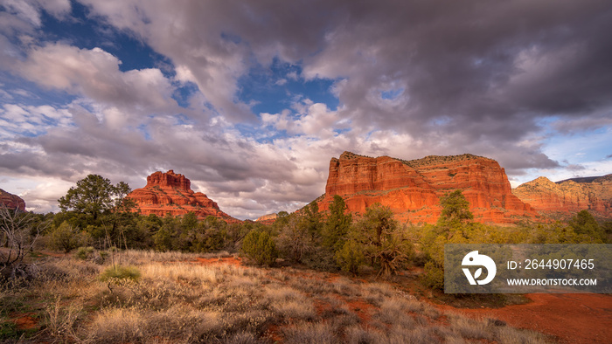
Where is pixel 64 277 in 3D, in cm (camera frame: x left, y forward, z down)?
(838, 807, 365)

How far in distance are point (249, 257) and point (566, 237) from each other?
92.0ft

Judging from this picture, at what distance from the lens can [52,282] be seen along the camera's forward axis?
741 cm

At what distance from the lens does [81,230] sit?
22.4 m

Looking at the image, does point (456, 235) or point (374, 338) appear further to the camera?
point (456, 235)

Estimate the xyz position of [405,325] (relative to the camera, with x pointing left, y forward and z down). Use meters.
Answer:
(-3.39, 7.96, 5.24)

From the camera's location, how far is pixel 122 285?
24.1 feet

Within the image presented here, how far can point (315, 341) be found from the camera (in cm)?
528

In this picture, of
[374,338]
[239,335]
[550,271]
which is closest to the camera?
[239,335]

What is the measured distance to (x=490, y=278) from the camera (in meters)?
14.0

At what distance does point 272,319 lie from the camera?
22.5ft

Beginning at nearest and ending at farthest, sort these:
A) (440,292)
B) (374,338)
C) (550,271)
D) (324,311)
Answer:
1. (374,338)
2. (324,311)
3. (440,292)
4. (550,271)

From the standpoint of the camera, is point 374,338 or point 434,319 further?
point 434,319

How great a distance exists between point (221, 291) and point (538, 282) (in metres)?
25.1

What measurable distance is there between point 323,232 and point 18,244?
1816 cm

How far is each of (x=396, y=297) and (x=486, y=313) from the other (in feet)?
14.8

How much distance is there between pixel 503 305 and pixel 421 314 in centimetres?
753

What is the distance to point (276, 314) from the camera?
7207 mm

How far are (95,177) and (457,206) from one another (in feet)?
118

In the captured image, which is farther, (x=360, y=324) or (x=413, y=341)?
(x=360, y=324)

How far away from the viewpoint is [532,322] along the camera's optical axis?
421 inches

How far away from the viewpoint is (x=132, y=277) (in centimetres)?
855

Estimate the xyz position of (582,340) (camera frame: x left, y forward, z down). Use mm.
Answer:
(-10341, 8703, 6322)
